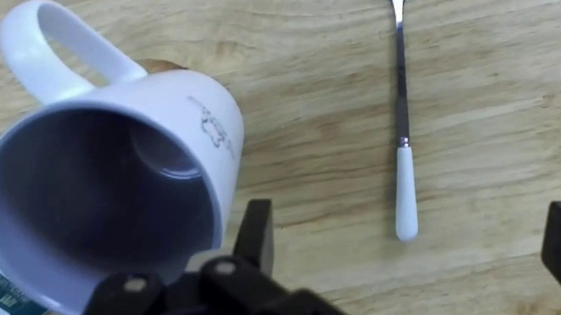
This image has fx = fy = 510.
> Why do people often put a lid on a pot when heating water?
A lid keeps heat and steam in, so the water boils sooner.
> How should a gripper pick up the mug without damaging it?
Grip it gently by the handle or rim
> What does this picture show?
A white mug lies on its side near a slim metal utensil with a white handle, with dark gripper parts at the edges of the view.
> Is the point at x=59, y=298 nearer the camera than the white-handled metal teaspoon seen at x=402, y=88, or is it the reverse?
The point at x=59, y=298.
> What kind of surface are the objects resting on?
A light surface with wood grain
